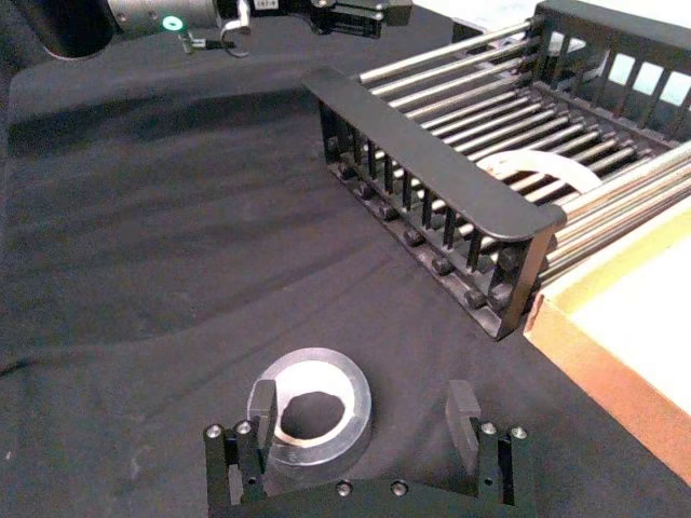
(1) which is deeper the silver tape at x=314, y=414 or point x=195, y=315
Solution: point x=195, y=315
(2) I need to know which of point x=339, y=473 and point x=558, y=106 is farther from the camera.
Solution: point x=558, y=106
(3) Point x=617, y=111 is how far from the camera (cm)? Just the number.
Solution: 35.6
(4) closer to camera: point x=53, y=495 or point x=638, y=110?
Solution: point x=53, y=495
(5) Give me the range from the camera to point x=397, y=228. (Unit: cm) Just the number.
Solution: 30.9
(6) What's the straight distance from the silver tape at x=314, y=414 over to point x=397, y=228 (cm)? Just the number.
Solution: 14.7
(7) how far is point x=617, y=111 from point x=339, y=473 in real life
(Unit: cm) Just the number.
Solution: 36.1
